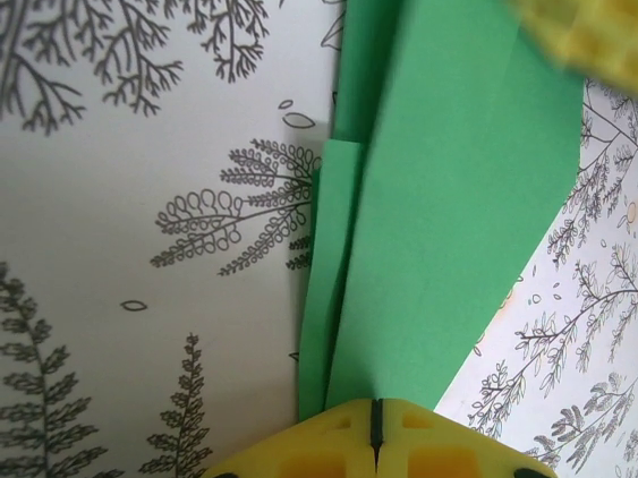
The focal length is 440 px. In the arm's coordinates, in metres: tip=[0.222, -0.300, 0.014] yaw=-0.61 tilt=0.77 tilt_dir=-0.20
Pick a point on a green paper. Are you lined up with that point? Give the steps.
Green paper: pixel (471, 163)
Going straight down, the gripper lands at: (365, 416)
Offset right in the picture ≈ 0.025 m
Offset up in the picture ≈ 0.054 m
Picture right, in the arm's axes = (cos(yaw), sin(yaw)) = (cos(-0.61), sin(-0.61)) = (0.820, -0.573)
Picture up, in the arm's axes = (-sin(yaw), cos(yaw)) = (0.573, 0.820)
Move = offset right × picture right + offset up × picture up = 0.025 × (0.820, -0.573) + 0.054 × (0.573, 0.820) = (0.051, 0.030) m
Goal = tip + move = (0.222, -0.300) + (0.051, 0.030) = (0.273, -0.270) m
Distance to move = √(0.051² + 0.030²) = 0.059 m
Lined up (within 0.02 m)? 0.059 ≥ 0.02, so no
